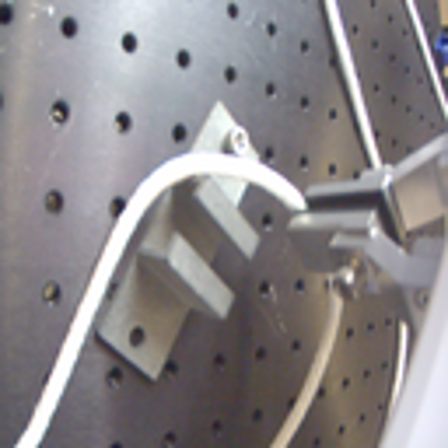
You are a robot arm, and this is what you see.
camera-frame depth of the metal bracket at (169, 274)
0.127 metres

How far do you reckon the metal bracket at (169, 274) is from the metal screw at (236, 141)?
0.057 metres

